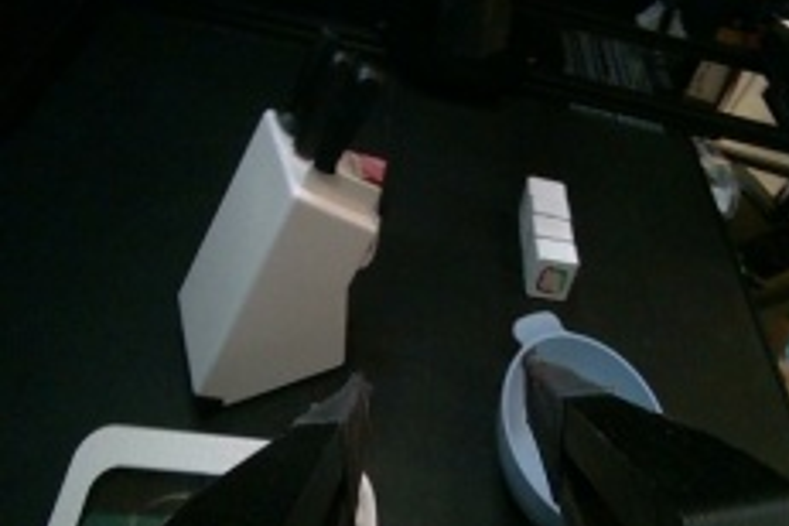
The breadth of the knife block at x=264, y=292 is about 10.5 centimetres.
